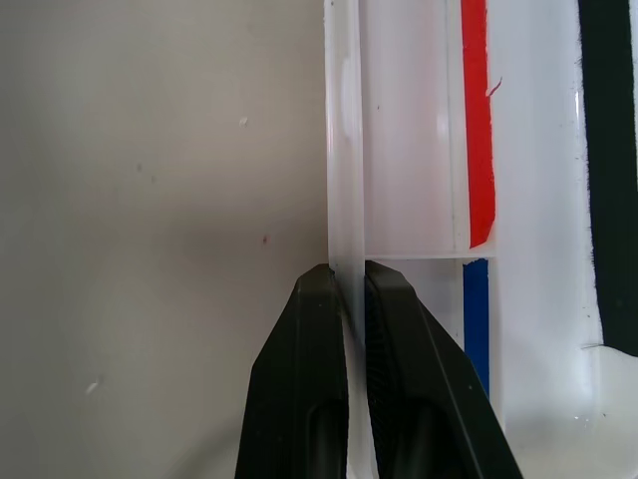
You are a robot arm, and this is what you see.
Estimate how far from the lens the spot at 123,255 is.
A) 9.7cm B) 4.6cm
A)
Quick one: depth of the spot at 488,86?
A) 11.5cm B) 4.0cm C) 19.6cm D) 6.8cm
A)
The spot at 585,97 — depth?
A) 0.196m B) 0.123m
B)
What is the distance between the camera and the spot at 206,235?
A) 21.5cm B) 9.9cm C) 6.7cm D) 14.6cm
B)
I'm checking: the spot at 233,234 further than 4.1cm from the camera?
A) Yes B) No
A)
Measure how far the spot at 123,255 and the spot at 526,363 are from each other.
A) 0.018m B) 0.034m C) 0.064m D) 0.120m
D)
